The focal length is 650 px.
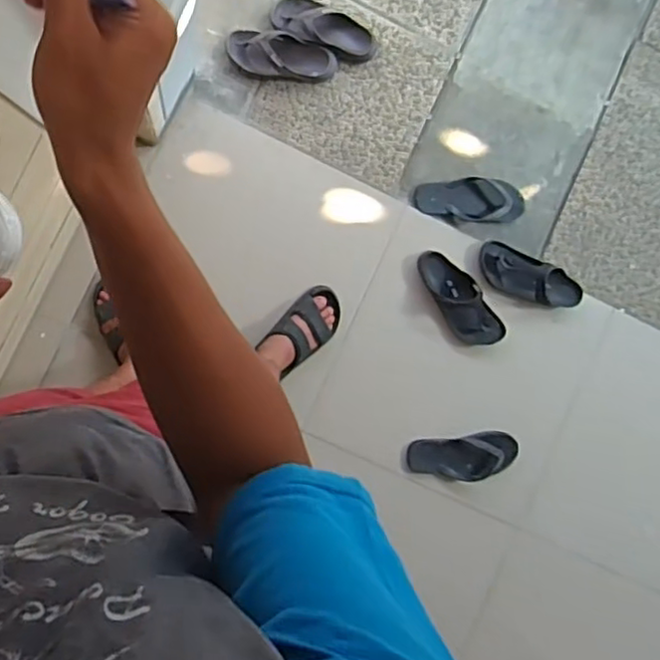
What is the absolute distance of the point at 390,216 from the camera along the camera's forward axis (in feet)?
5.111

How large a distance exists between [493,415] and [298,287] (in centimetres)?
62.9

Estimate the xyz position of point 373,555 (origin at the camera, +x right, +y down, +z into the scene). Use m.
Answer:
(0.023, 0.131, 0.416)

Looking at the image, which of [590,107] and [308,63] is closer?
[308,63]

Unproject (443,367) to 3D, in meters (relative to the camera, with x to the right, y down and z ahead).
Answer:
(0.270, 0.082, 1.668)

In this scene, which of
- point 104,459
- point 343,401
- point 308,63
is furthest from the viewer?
point 343,401

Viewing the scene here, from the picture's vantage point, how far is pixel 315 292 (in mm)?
1558

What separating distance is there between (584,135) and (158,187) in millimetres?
1106

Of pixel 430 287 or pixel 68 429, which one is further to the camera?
pixel 430 287

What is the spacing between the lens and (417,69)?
61.68 inches

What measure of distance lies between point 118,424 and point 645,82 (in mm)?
1692

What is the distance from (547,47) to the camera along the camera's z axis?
164.9 centimetres

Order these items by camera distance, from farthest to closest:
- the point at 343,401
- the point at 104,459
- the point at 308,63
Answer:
1. the point at 343,401
2. the point at 308,63
3. the point at 104,459

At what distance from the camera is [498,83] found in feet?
5.358

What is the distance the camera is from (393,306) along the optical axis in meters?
1.619

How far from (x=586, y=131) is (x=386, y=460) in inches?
38.93

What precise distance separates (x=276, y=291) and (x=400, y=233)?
33.3 cm

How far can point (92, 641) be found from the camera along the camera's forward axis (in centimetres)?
26.6

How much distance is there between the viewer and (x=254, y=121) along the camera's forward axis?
4.913 feet

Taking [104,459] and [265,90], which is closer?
[104,459]

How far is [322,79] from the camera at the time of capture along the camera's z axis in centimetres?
150.5

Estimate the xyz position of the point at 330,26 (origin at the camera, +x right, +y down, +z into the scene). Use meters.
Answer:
(0.002, -0.746, 1.501)

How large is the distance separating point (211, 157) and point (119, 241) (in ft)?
3.755
